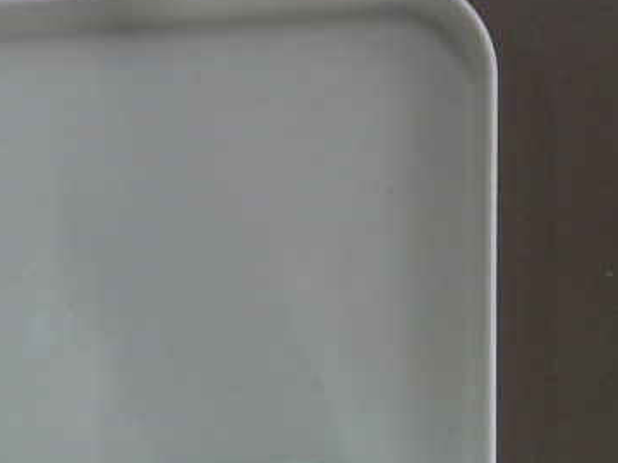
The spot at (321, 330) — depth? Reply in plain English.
Approximately 250 millimetres.
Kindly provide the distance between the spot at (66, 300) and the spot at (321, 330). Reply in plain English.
Roughly 90 millimetres in a straight line.
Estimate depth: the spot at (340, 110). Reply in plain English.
252 millimetres, roughly.
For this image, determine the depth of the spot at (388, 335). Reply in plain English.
Roughly 245 millimetres.
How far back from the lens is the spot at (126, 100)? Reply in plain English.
Roughly 271 millimetres.
